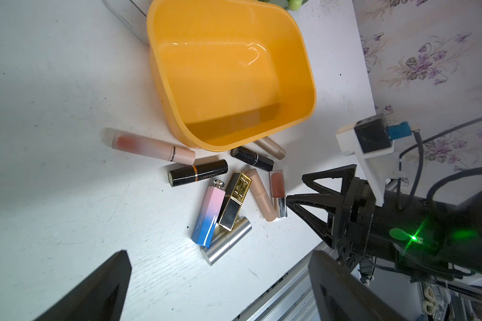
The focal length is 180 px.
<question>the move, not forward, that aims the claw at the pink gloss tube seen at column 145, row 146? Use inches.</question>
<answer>left: 3.5 and up: 0.3</answer>
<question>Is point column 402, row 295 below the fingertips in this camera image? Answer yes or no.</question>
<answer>Yes.</answer>
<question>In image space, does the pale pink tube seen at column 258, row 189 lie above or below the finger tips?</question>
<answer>Above.</answer>
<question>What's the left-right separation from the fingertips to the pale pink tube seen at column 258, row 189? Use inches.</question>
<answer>right: 2.0</answer>
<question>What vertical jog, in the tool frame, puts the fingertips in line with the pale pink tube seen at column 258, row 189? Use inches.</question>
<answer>down: 3.0</answer>
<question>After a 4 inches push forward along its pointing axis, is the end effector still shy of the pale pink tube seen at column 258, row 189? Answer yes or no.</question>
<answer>Yes.</answer>
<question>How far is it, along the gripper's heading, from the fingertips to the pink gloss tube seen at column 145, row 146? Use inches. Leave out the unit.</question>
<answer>4.9</answer>
